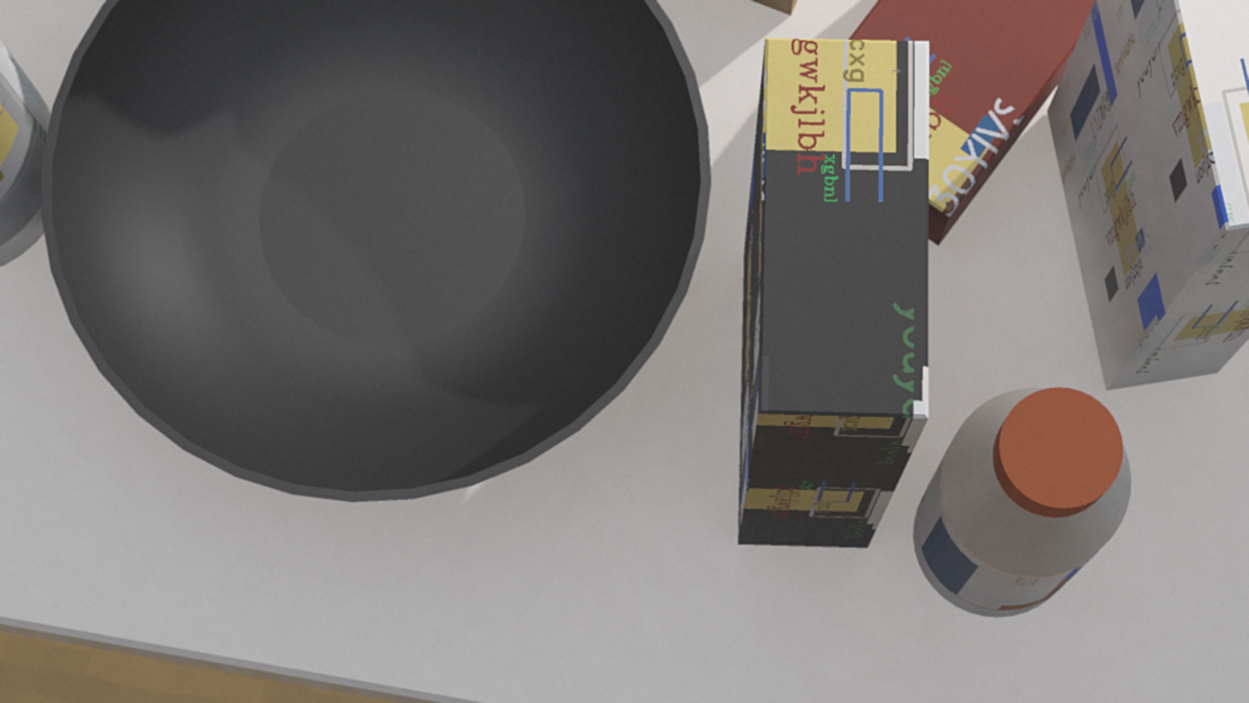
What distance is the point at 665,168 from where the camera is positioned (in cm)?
71.0

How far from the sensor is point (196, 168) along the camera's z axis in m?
0.734

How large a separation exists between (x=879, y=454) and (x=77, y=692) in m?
0.879

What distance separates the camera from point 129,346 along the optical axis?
69.6cm

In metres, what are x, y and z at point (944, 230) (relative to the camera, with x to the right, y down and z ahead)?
(0.094, -0.036, 0.718)

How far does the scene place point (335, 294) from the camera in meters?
0.730

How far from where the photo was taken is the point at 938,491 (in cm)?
64.4

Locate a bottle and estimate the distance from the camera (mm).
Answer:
[1022,500], 593 mm

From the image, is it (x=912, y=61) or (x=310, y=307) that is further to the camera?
(x=310, y=307)

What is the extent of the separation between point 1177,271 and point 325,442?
246mm

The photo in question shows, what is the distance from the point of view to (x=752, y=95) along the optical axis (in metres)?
0.747

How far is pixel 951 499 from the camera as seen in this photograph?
2.050 ft

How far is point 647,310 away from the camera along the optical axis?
2.279ft

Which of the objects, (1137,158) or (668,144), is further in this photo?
(668,144)

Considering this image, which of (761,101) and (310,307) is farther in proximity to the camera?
(310,307)

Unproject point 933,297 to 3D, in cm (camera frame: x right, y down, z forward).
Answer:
(9.3, -1.6, 73.0)

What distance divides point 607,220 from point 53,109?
0.164 m
